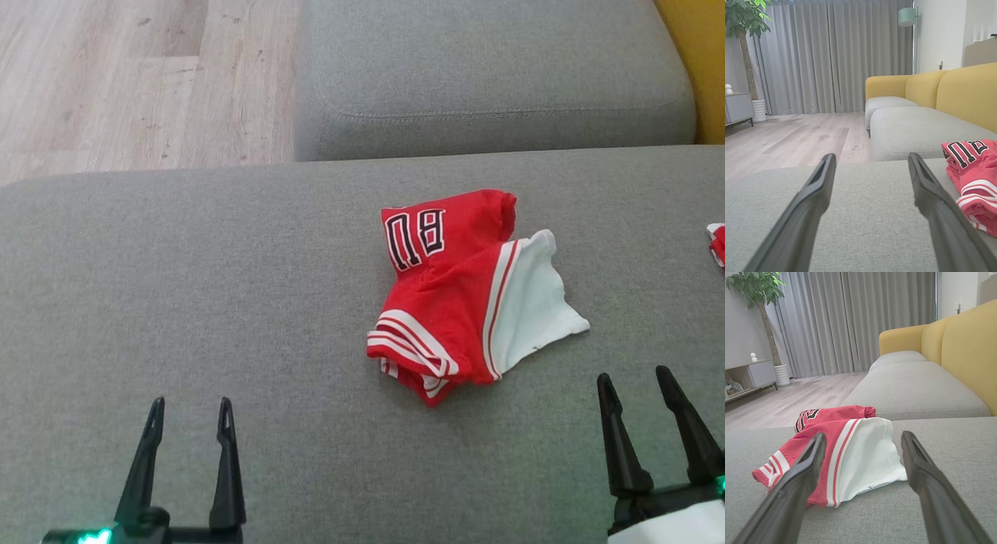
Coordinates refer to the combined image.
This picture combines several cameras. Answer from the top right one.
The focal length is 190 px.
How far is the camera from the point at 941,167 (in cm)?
43.0

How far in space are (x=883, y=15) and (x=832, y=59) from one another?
3.978 ft

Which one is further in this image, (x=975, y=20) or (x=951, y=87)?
(x=975, y=20)

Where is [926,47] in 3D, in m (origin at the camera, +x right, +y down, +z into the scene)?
(0.976, -1.319, 2.719)

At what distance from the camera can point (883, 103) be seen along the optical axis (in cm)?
210.0

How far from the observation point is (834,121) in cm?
294.6

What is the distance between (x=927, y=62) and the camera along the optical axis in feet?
8.960

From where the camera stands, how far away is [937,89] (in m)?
1.677

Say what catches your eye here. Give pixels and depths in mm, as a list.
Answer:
- tall potted plant (742, 22): 2756 mm

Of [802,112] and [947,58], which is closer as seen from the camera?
[947,58]

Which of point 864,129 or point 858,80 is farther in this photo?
point 858,80

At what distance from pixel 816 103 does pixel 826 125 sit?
1.266 metres

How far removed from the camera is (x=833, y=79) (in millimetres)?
3637

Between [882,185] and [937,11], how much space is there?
2.698 m

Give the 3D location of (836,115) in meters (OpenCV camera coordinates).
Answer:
(-0.447, -0.372, 3.414)

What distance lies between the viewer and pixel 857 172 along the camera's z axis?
1.431ft

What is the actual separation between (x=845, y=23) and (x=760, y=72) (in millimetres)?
1823

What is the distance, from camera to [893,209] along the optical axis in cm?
29.6
